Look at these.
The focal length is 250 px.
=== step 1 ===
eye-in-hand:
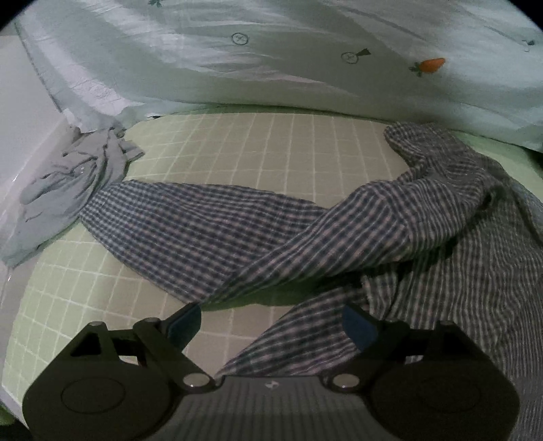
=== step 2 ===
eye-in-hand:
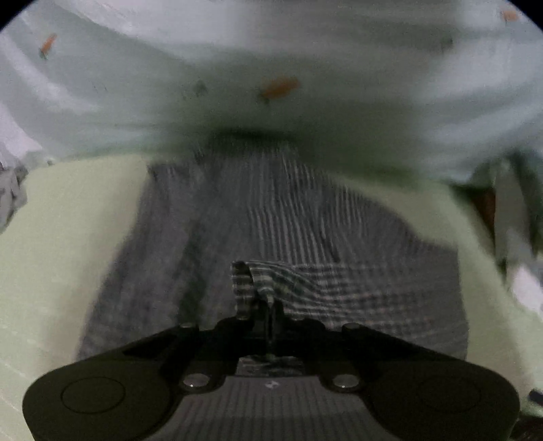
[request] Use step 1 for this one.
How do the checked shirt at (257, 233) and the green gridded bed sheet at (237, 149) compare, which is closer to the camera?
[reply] the checked shirt
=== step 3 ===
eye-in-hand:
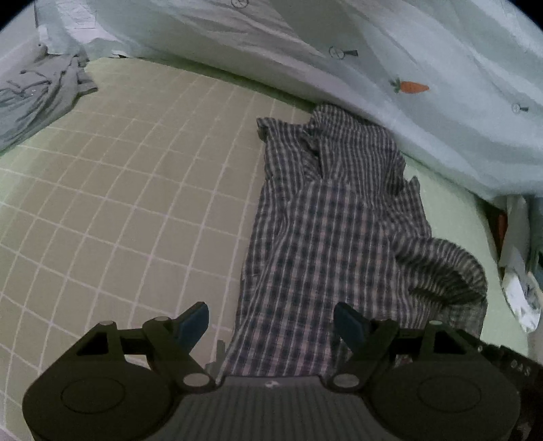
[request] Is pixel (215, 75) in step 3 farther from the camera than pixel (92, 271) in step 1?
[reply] yes
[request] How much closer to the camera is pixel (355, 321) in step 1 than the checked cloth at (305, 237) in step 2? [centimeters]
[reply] 16.9 cm
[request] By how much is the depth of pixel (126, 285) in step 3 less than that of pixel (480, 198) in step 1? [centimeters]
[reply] 6.1 cm
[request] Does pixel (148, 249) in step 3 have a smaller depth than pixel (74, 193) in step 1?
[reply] yes
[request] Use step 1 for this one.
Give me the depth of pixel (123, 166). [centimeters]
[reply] 38.3 cm
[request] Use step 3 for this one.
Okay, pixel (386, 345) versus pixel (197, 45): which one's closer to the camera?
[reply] pixel (386, 345)
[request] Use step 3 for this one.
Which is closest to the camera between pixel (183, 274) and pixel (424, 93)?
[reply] pixel (183, 274)
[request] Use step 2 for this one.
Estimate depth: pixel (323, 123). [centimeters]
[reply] 36.3 cm
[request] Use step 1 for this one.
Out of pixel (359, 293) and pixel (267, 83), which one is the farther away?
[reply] pixel (267, 83)
